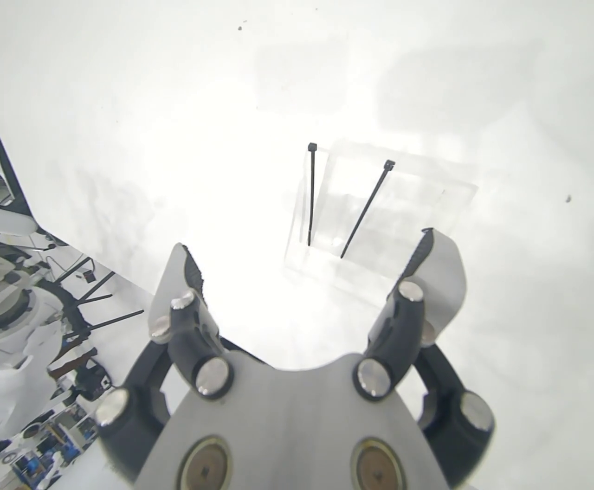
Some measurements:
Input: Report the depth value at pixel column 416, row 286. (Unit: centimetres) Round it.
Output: 8 cm
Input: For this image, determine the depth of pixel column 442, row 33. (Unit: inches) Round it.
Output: 5 in
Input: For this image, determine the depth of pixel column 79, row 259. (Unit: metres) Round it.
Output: 2.24 m
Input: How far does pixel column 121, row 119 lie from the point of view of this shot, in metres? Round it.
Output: 0.24 m
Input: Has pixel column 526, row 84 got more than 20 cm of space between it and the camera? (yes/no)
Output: no
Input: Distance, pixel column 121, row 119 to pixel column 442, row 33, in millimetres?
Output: 320 mm
